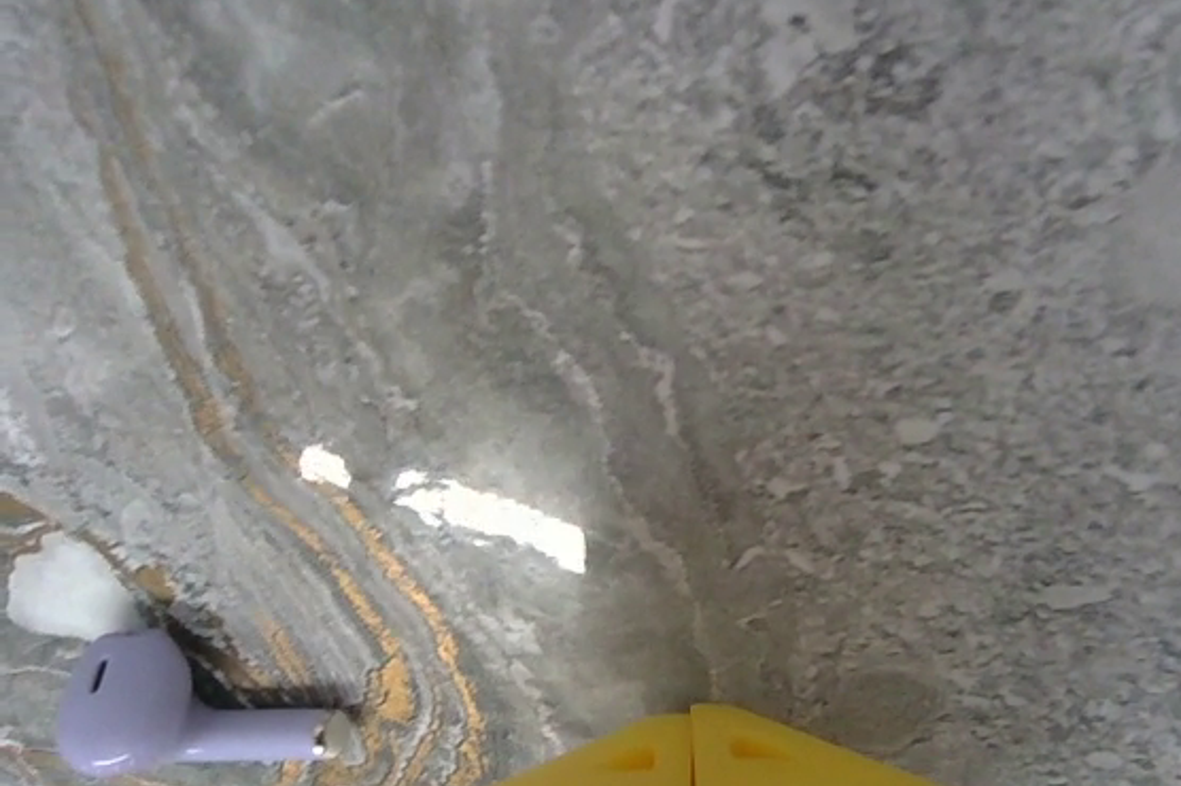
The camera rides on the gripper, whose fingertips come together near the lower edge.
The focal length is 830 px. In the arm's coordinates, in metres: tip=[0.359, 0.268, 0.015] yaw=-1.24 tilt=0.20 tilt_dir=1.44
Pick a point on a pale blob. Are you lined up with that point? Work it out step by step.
Pale blob: pixel (64, 585)
Where the gripper would land: (693, 742)
Offset right in the image: about -0.079 m
Offset up in the image: about 0.014 m
Image right, in the arm's axes = (cos(yaw), sin(yaw)) = (cos(-1.24), sin(-1.24)) = (0.325, -0.946)
Image up, in the arm's axes = (-sin(yaw), cos(yaw)) = (0.946, 0.325)
Move = offset right * image right + offset up * image up = -0.079 * (0.325, -0.946) + 0.014 * (0.946, 0.325) = (-0.012, 0.079) m
Goal = tip + move = (0.359, 0.268) + (-0.012, 0.079) = (0.347, 0.347) m
Length of the move = sqrt((-0.012)^2 + 0.079^2) = 0.080 m
Lined up (within 0.02 m)? 0.080 >= 0.02, so no
